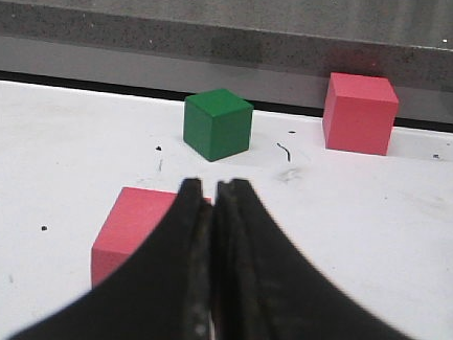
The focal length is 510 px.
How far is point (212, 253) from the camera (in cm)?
10.1
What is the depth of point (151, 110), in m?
0.568
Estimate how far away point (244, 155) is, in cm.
49.8
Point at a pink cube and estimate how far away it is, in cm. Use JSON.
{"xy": [132, 232], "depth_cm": 29.5}
